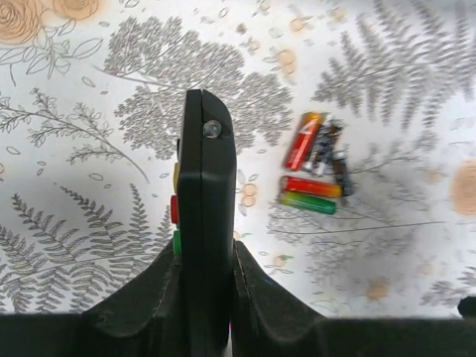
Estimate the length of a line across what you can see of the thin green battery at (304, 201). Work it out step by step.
Actual span ≈ 4.3 cm
Edges: (279, 196), (335, 208)
Apparent span = sqrt((335 - 279)^2 + (208 - 196)^2) = 57 px
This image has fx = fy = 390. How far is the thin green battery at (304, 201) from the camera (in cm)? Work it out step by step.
Distance from the camera = focal length * actual span / apparent span = 390 * 4.3 / 57 = 29.4 cm
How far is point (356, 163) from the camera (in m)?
0.293
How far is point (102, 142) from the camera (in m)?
0.248
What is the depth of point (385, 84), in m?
0.291
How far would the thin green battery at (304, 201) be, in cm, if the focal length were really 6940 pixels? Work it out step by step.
Distance from the camera = focal length * actual span / apparent span = 6940 * 4.3 / 57 = 523.5 cm
